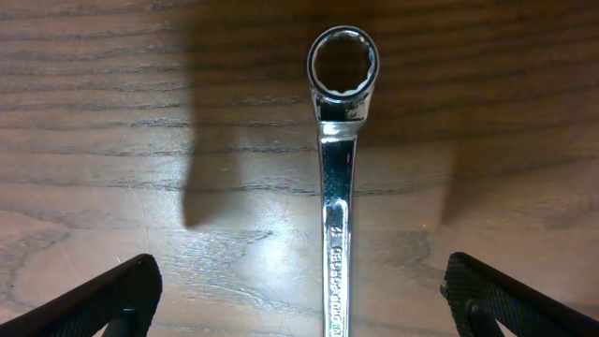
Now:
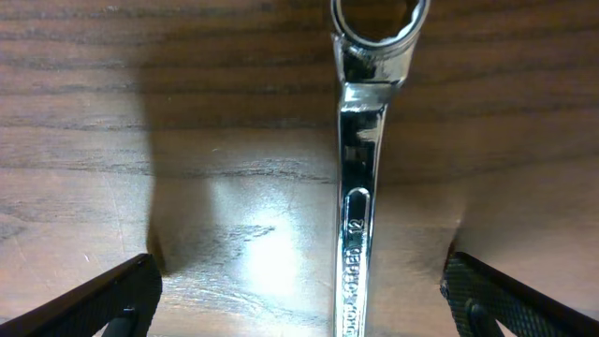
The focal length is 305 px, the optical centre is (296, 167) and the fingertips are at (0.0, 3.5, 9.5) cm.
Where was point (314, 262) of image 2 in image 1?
[306, 261]
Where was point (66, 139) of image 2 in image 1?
[106, 163]
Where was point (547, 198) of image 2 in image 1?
[496, 206]
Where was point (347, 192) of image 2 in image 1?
[329, 203]
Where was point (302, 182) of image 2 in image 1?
[294, 194]
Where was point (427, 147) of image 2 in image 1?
[393, 166]
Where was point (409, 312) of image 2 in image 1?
[389, 304]
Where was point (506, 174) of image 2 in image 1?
[459, 187]
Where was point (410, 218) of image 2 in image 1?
[384, 223]
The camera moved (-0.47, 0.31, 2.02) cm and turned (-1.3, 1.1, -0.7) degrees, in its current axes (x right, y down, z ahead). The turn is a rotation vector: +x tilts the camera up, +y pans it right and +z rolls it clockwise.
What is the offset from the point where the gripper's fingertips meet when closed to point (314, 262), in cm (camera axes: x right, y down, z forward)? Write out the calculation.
In image 1: (306, 261)
Lens distortion: small
Corrected for the turn = (306, 261) rotated by (1.3, -1.1, 0.7) degrees = (299, 254)
Shift in x = 299 − 314 = -15 px
Pixels from centre = 299 − 296 = 3 px
Depth = (focal length × move right − pixels from centre × move ahead) / shift = (305 × (-0.47) − 3 × 2.02) / (-15) = (-143.35 − 6.06) / (-15) = -149.41 / (-15) = 10.0 cm
Right of the camera = (x − centre x) × depth / focal length = (314 − 296) × 10.0 / 305 = 0.6 cm
Down from the camera = (y − centre y) × depth / focal length = (262 − 167) × 10.0 / 305 = 3.1 cm
Offset = (right, down, depth) − fingertips = (0.6, 3.1, 10.0) − (0.0, 3.5, 9.5) = (0.6, -0.4, 0.5) cm
Between the fingers? maybe
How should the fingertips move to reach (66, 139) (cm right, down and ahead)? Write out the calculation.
In image 1: (106, 163)
Lens distortion: small
Corrected for the turn = (106, 163) rotated by (1.3, -1.1, 0.7) degrees = (98, 154)
Shift in x = 98 − 66 = 32 px
Pixels from centre = 98 − 296 = -198 px
Depth = (focal length × move right − pixels from centre × move ahead) / shift = (305 × (-0.47) − (-198) × 2.02) / 32 = (-143.35 − (-399.96)) / 32 = 256.61 / 32 = 8.0 cm
Right of the camera = (x − centre x) × depth / focal length = (66 − 296) × 8.0 / 305 = -6.0 cm
Down from the camera = (y − centre y) × depth / focal length = (139 − 167) × 8.0 / 305 = -0.7 cm
Offset = (right, down, depth) − fingertips = (-6.0, -0.7, 8.0) − (0.0, 3.5, 9.5) = (-6.0, -4.2, -1.5) cm
Between the fingers? no
